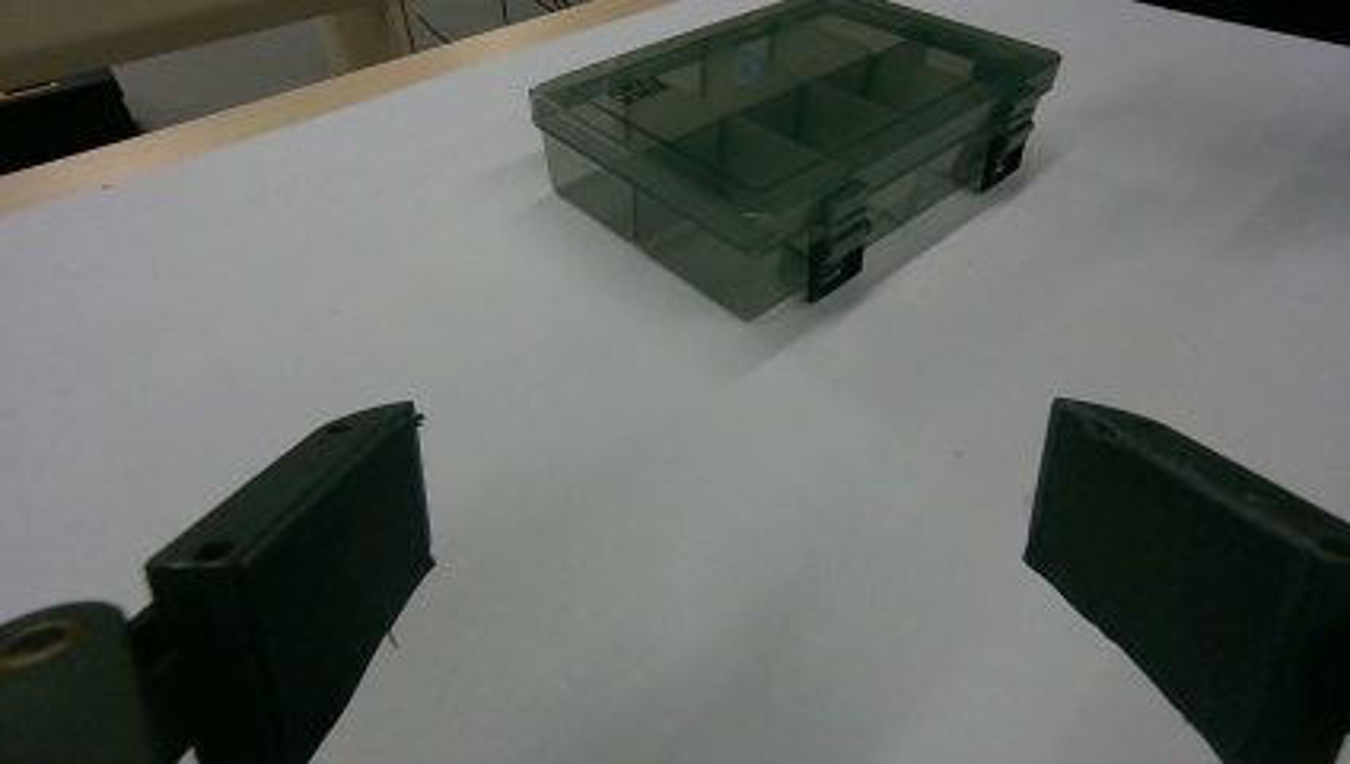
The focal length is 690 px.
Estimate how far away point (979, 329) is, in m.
0.252
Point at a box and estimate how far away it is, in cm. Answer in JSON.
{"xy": [813, 170], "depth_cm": 23.6}
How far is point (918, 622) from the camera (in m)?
0.174
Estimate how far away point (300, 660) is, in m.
0.067
